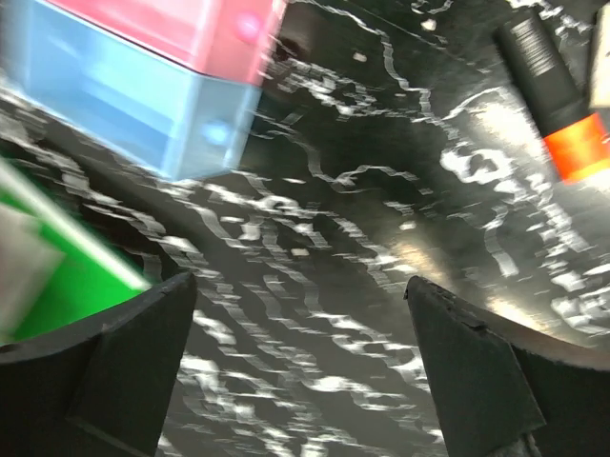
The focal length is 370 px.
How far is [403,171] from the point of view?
26.8cm

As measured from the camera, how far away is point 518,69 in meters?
0.227

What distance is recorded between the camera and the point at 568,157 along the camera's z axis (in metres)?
0.219

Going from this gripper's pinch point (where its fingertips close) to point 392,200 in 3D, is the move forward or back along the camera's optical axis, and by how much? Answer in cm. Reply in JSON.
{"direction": "forward", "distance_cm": 12.6}

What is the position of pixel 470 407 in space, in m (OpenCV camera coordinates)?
(0.041, 0.044, 0.093)

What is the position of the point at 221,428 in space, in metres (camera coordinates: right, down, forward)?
(-0.089, 0.206, 0.385)

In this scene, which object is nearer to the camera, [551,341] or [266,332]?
[551,341]

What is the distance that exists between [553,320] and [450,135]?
147mm

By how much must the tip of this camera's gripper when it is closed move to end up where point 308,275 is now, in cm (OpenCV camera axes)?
(0.4, 1.7, 16.3)

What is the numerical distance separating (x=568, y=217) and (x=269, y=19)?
24.8 centimetres

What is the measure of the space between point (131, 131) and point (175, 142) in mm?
82

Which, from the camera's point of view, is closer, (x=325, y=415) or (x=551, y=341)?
(x=551, y=341)

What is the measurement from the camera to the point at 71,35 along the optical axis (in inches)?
12.19

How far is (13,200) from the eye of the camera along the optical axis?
41.0 cm

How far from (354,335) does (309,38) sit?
23.5 cm

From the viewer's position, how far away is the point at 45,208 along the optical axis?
1.300 feet

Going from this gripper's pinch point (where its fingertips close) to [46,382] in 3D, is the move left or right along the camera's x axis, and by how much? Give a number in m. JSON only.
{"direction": "left", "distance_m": 0.043}

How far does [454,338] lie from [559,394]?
42 millimetres

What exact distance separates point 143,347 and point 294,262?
21.6cm

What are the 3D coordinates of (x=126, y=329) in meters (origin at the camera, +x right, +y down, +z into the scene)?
(-0.044, 0.024, 0.091)

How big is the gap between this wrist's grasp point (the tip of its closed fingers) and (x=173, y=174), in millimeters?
149

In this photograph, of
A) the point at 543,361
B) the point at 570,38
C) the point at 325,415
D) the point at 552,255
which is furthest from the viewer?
the point at 325,415

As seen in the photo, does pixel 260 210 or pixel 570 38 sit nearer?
pixel 570 38

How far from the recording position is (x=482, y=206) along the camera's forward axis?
25.5 cm

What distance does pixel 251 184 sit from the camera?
31.2 cm

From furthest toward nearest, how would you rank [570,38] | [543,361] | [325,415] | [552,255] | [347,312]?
[325,415], [347,312], [552,255], [570,38], [543,361]

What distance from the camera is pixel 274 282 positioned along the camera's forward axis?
0.325 metres
